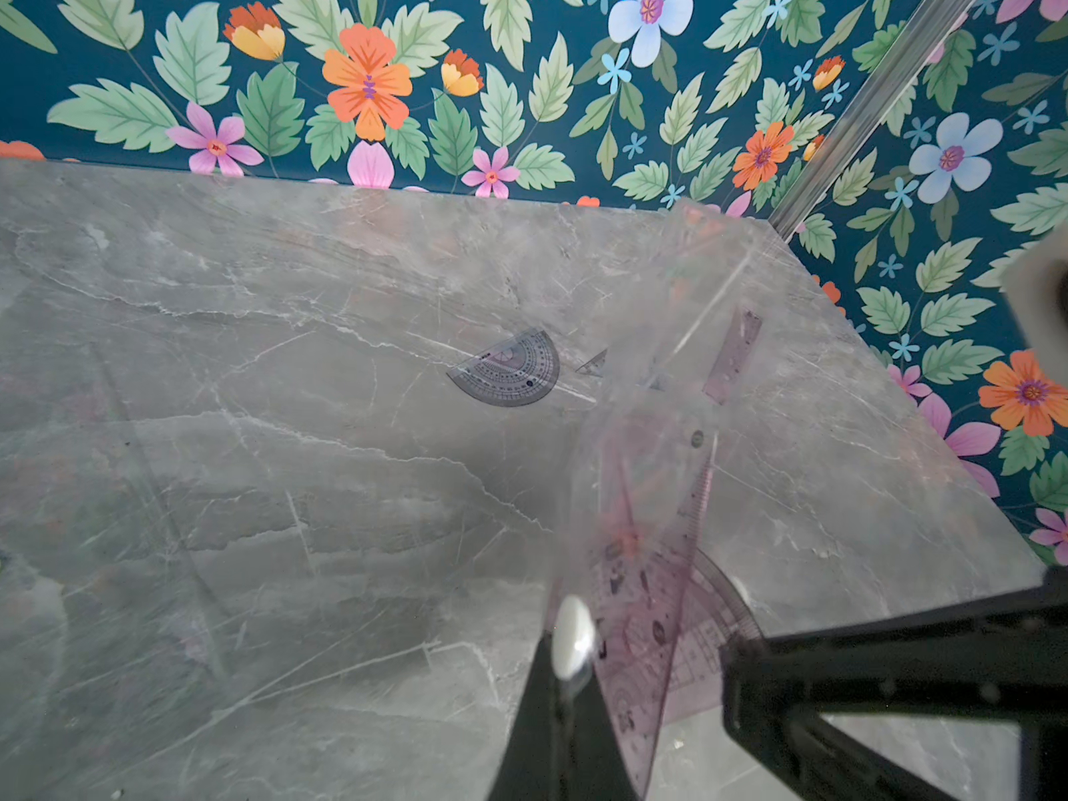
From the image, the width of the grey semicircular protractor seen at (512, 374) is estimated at 0.055 metres.
